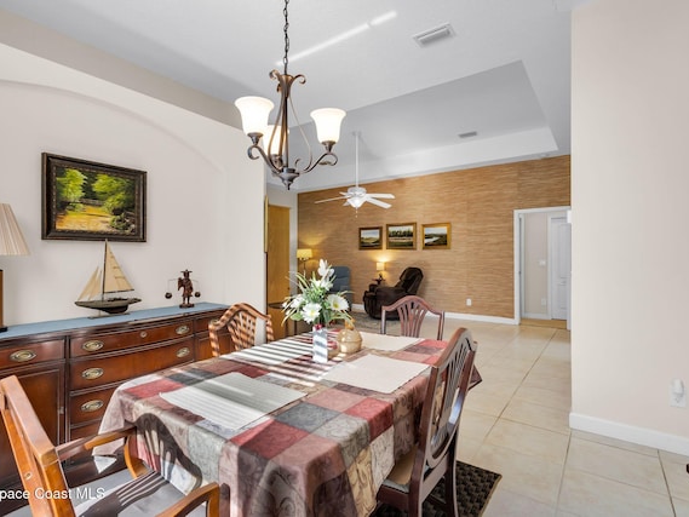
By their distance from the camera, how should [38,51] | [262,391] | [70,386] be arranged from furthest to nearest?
1. [38,51]
2. [70,386]
3. [262,391]

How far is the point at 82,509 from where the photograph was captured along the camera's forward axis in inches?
46.5

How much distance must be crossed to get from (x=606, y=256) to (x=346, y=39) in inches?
97.5

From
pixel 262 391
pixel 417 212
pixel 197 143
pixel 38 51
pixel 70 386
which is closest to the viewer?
pixel 262 391

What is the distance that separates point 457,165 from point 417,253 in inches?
76.9

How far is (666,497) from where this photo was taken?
1999mm

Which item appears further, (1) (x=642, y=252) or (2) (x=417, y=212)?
(2) (x=417, y=212)

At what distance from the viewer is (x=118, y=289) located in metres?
2.73

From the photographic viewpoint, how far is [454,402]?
1.62 m

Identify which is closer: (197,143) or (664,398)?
(664,398)

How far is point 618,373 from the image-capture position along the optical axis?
102 inches

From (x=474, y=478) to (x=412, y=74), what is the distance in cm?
321

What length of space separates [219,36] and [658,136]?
10.3 feet

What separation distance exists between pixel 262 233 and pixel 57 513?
124 inches

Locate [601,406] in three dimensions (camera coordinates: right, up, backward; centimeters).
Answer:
(181, -105, -267)

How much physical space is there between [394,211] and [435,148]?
1.61m

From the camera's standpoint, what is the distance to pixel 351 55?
3029mm

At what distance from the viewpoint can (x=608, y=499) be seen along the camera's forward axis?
197cm

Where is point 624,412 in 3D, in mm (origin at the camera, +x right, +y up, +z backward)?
(1911, -1054, -2586)

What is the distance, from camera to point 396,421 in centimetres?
137

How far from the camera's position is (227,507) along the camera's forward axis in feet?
3.53

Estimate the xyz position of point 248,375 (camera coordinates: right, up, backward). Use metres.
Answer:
(-0.43, -0.53, -1.63)

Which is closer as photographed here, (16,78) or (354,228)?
(16,78)
